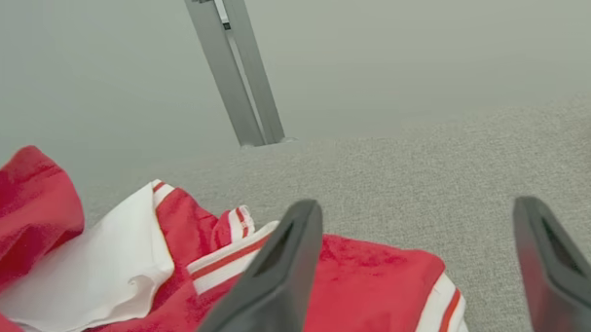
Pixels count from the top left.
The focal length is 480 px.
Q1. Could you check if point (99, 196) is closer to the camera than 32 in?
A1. Yes.

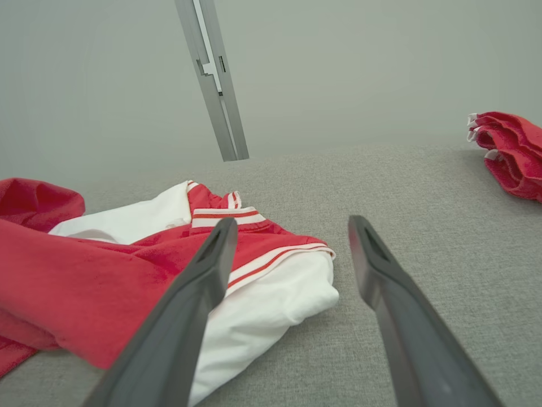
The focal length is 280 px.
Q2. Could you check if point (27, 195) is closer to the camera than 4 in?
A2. No.

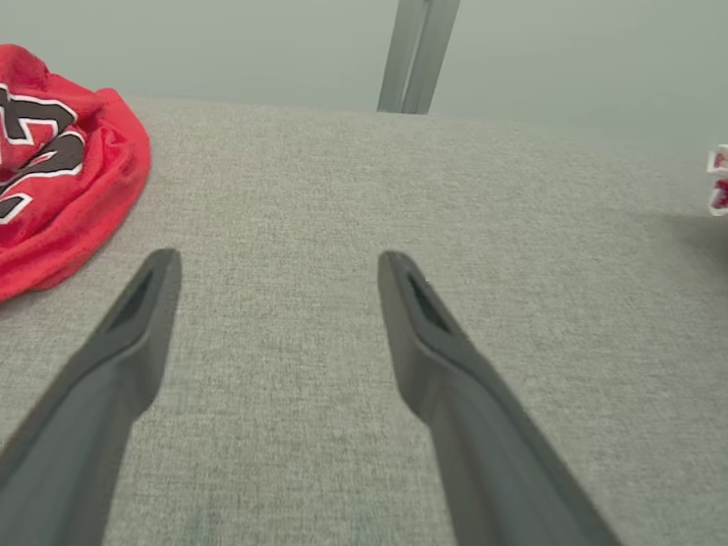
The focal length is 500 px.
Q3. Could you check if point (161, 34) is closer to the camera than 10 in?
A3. No.

